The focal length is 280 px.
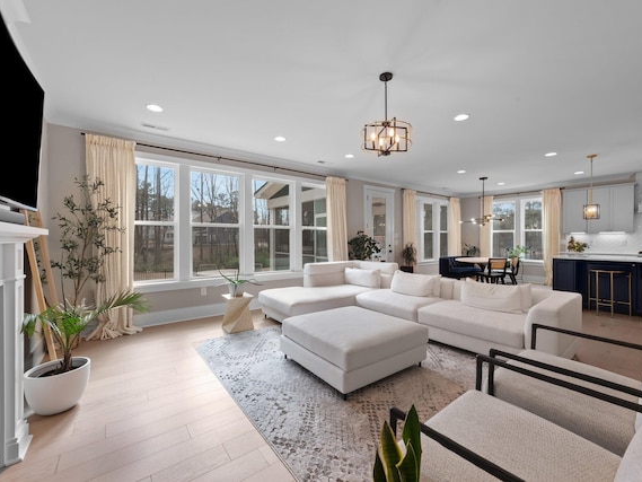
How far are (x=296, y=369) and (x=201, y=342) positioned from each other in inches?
53.8

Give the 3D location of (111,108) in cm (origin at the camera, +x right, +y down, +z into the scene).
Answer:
(-235, -147, 317)

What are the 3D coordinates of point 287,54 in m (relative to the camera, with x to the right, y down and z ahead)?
(-0.27, -1.47, 2.24)

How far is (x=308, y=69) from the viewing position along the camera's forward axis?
7.98ft

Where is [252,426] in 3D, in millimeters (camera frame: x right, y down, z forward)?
(-459, 1229, 1874)

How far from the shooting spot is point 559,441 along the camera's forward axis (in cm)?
109

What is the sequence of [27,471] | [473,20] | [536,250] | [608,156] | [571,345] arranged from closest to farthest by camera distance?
[27,471]
[473,20]
[571,345]
[608,156]
[536,250]

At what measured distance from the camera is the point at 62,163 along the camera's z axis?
342 centimetres

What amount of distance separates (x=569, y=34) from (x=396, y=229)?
542 cm

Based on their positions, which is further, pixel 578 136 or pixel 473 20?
pixel 578 136

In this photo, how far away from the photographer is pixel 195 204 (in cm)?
449

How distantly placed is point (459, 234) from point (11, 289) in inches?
374

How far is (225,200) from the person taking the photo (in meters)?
4.78

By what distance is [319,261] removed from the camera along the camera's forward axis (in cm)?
604

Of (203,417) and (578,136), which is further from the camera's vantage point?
(578,136)

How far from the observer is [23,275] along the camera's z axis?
1688mm

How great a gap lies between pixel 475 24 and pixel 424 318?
2.68 meters

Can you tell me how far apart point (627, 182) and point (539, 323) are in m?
6.50

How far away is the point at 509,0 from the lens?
67.6 inches

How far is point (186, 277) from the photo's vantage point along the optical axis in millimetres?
4259

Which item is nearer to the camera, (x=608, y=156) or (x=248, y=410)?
(x=248, y=410)

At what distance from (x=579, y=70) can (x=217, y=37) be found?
2999 mm

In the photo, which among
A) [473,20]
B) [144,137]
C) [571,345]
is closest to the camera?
[473,20]
